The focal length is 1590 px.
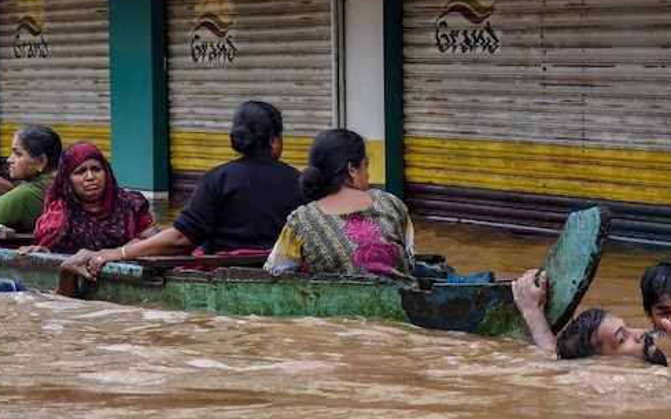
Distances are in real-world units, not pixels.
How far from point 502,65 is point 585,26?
1.09 meters

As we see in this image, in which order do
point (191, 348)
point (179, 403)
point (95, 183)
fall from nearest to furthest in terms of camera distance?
point (179, 403) < point (191, 348) < point (95, 183)

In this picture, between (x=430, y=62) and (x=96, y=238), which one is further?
(x=430, y=62)

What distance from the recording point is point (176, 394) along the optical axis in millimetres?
6750

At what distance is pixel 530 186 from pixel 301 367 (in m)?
6.75

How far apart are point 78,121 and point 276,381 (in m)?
12.9

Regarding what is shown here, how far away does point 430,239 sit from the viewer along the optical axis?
1363 centimetres

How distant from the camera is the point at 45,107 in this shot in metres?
20.1

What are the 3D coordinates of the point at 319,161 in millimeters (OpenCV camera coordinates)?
(-84, -244, 8093)

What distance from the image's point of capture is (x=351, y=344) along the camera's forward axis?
794 cm

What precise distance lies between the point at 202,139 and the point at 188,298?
29.5 feet

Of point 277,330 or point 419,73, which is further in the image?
point 419,73

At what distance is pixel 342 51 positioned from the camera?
608 inches

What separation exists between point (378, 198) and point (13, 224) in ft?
11.0

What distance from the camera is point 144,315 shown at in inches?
353

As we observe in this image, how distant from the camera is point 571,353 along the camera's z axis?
705cm

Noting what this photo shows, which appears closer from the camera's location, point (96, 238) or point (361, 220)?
point (361, 220)

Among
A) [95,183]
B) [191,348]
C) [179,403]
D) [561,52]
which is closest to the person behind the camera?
[179,403]

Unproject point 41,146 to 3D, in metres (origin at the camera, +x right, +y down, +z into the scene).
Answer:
(-1.86, -0.40, 10.09)

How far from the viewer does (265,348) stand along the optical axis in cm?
794

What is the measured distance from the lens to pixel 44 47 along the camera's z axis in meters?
20.0

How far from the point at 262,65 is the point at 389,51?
7.57ft

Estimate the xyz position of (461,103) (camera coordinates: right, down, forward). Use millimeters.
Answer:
(1150, -962, 14540)
